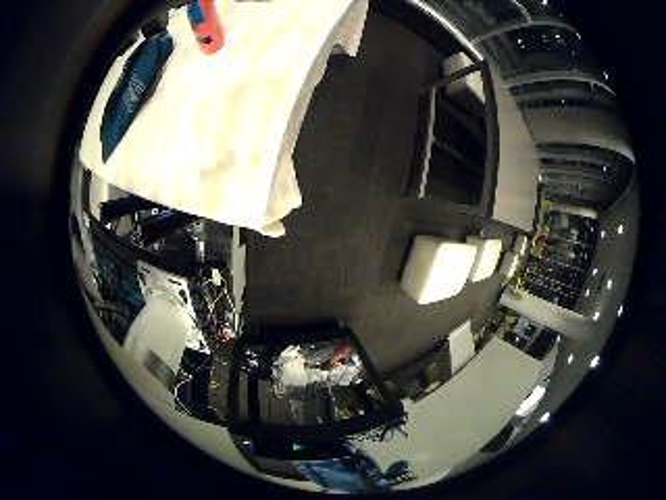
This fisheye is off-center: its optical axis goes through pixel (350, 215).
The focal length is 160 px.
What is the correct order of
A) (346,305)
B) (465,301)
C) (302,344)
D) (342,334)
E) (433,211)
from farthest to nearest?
1. (465,301)
2. (433,211)
3. (346,305)
4. (342,334)
5. (302,344)

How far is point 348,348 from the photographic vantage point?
75.1 cm

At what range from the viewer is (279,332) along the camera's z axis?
787 mm

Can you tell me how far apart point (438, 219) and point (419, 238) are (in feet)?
1.095

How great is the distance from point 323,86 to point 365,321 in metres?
1.755

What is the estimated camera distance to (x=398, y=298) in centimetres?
123.5

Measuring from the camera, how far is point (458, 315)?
6.179 ft

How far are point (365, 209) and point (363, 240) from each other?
8.16 inches

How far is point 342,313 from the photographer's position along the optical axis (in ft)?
3.372

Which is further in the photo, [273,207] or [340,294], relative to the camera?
[340,294]

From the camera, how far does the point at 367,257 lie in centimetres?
104.7

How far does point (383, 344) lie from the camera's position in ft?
4.203

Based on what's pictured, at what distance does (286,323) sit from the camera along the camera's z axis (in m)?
0.864

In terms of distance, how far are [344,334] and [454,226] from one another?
1.375m

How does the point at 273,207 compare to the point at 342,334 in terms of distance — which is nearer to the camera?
the point at 273,207

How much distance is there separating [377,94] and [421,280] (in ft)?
4.434

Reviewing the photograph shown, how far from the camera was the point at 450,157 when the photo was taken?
4.224ft

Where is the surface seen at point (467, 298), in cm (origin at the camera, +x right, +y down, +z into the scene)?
(178.1, 147.8, 188.4)

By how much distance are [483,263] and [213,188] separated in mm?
2197

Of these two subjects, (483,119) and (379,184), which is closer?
(379,184)

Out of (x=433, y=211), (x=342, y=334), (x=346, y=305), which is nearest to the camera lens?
(x=342, y=334)

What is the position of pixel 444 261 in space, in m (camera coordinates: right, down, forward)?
(0.670, 0.419, 1.026)

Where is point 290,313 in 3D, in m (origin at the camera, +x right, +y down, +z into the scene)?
(-0.422, 0.725, 0.873)
